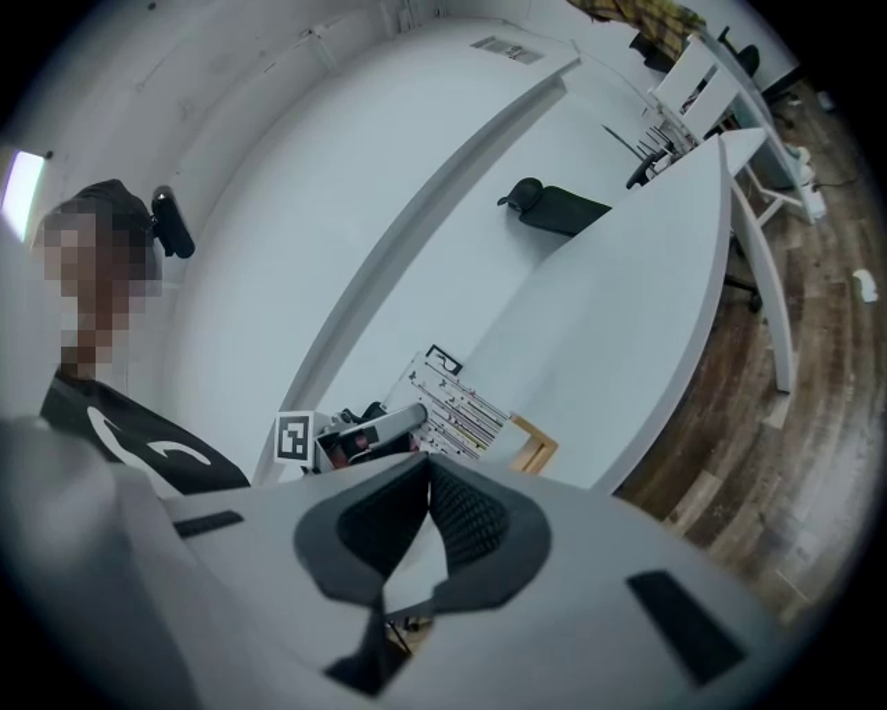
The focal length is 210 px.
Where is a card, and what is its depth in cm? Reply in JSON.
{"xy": [459, 402], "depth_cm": 24.7}
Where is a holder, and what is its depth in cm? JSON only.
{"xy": [532, 445], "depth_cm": 20.9}
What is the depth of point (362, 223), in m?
0.912
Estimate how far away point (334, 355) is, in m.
1.155
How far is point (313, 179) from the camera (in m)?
0.882
